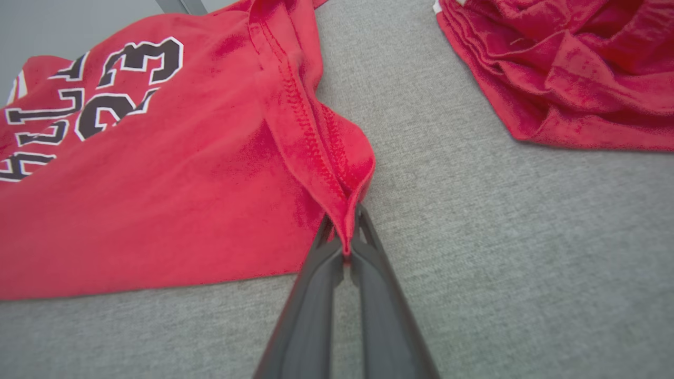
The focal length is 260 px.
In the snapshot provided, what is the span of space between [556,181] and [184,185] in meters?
0.173

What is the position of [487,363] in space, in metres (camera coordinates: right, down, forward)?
(0.049, 0.057, 0.082)

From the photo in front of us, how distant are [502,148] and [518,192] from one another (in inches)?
0.90

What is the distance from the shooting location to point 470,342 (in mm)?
86

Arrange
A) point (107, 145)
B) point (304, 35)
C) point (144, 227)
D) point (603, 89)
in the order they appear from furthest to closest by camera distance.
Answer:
point (304, 35)
point (107, 145)
point (144, 227)
point (603, 89)

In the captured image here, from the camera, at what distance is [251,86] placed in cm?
16.2

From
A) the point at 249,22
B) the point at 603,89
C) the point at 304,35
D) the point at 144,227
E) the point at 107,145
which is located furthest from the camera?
the point at 249,22

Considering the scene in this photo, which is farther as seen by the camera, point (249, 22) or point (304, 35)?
point (249, 22)

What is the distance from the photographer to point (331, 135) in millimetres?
126

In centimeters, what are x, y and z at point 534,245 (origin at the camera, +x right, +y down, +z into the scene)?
(7.5, 2.1, 9.6)

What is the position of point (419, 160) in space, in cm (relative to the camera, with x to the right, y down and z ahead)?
(4.0, -1.3, 12.3)

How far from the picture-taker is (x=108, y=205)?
139mm

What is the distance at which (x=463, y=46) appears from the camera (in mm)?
155

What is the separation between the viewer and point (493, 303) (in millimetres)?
89

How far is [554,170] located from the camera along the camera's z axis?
0.108 m

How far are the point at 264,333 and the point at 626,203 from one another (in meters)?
0.149

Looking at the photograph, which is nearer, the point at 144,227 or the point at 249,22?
the point at 144,227

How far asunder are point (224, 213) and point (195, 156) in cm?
4.0

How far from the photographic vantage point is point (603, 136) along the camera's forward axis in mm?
104

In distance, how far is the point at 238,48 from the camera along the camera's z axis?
199 millimetres

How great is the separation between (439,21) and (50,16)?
693 millimetres

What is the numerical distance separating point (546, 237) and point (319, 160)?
9.3 cm
